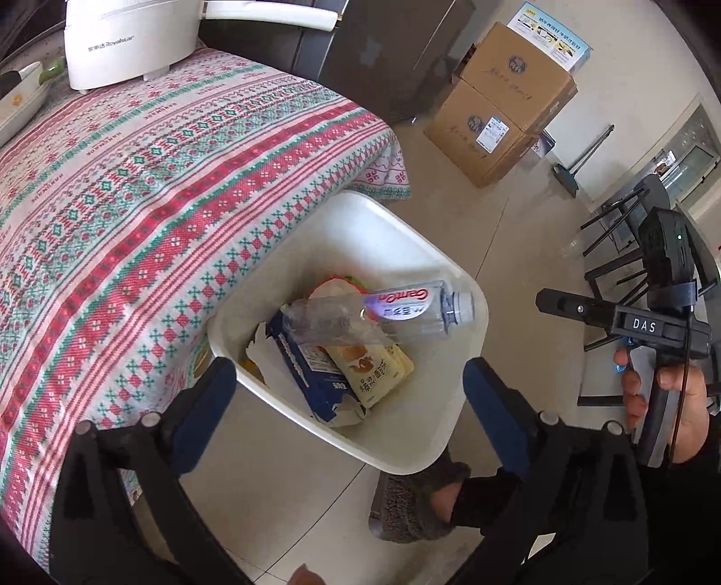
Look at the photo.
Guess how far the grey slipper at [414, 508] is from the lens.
approximately 28.6 cm
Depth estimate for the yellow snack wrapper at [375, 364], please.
approximately 34.5 cm
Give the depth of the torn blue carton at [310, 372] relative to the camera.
approximately 33.0 cm
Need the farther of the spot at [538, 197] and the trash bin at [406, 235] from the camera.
the spot at [538, 197]
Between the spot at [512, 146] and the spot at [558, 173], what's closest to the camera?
the spot at [512, 146]
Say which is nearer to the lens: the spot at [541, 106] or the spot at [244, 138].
the spot at [244, 138]
